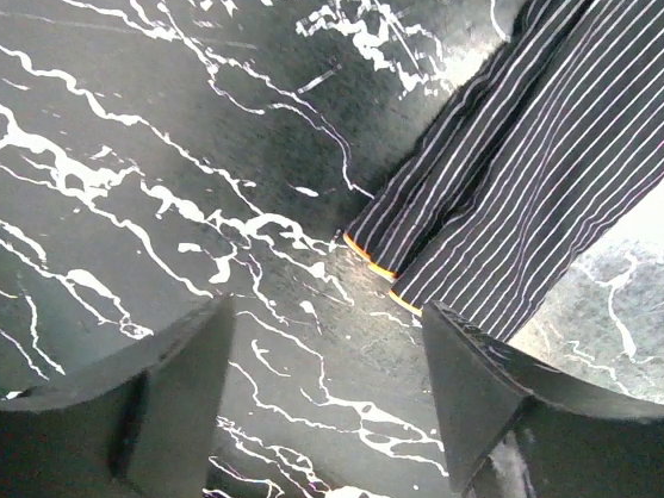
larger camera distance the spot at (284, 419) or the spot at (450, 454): spot at (284, 419)
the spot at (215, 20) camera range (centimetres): 20.5
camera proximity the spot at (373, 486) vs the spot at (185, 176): spot at (185, 176)
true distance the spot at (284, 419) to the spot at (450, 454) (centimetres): 16.2
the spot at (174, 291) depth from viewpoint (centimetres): 24.7
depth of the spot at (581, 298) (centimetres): 21.6
